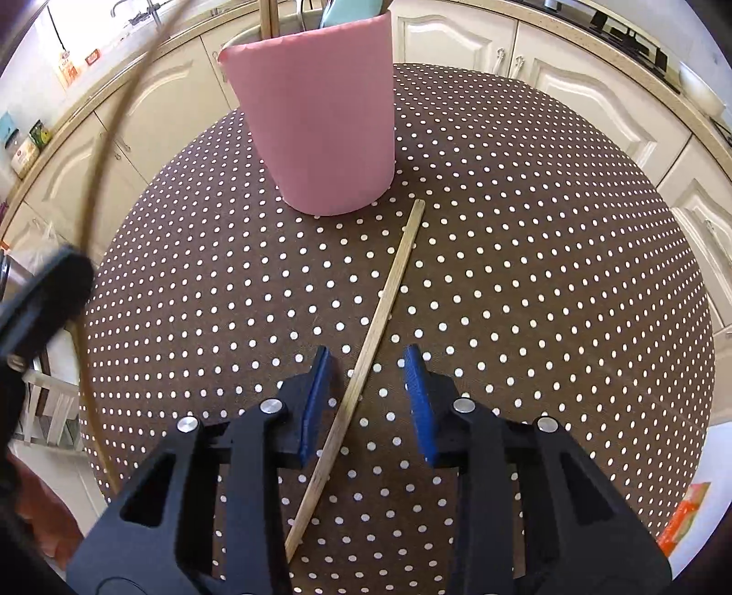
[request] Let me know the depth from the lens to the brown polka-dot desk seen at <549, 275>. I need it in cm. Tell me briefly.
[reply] 14.1 centimeters, roughly.
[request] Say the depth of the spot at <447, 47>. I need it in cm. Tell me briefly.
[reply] Roughly 50.8 centimeters from the viewpoint.
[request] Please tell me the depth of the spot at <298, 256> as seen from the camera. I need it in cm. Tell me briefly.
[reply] Maybe 15.8 centimeters.
